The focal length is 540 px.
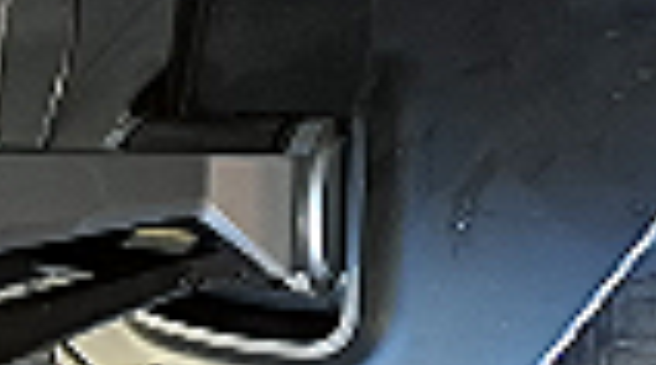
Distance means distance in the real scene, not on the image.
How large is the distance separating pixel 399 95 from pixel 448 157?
0.200 feet

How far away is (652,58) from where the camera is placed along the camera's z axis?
365 mm

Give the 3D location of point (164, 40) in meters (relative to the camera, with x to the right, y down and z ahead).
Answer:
(-0.155, -0.135, 0.498)

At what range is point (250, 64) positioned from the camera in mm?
495

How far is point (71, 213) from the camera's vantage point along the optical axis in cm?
18.9

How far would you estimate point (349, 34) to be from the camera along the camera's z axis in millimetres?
469

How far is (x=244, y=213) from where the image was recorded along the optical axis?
29.6 cm

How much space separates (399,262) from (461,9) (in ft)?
0.642

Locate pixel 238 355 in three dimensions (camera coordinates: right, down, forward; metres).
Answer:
(-0.074, 0.142, 0.443)

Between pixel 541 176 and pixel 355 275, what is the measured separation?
14.6cm

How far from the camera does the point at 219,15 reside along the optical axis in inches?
20.29

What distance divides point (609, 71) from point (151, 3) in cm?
39.6

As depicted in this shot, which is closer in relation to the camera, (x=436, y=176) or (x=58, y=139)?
(x=436, y=176)

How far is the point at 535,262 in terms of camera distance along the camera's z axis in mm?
379

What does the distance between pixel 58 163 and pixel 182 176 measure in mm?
73

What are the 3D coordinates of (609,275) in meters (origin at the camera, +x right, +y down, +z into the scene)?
(0.182, 0.060, 0.363)

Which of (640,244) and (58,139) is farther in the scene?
(58,139)

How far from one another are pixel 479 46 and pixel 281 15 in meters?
0.188

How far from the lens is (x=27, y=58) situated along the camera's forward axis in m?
0.555

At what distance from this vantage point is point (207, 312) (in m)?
0.468
